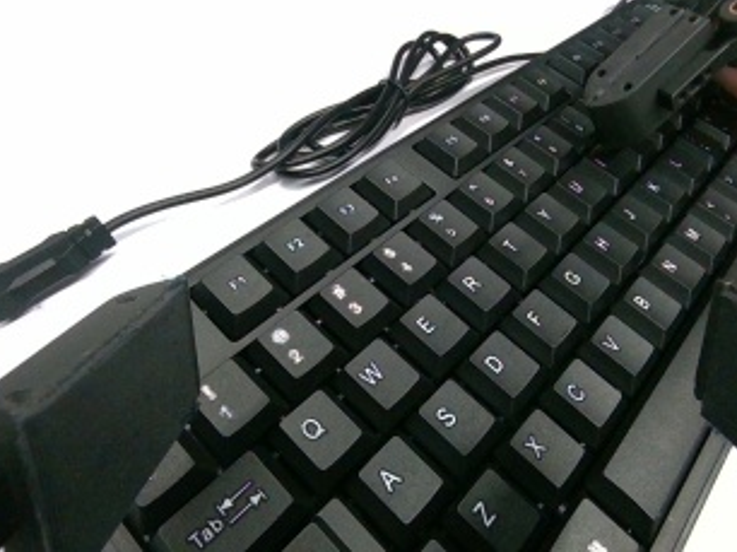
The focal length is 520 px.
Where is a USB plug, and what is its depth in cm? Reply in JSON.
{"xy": [22, 280], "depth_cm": 13.4}
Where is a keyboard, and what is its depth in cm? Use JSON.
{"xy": [451, 319], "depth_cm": 13.1}
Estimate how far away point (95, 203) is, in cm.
16.3
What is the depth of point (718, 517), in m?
0.129
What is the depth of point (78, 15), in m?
0.223
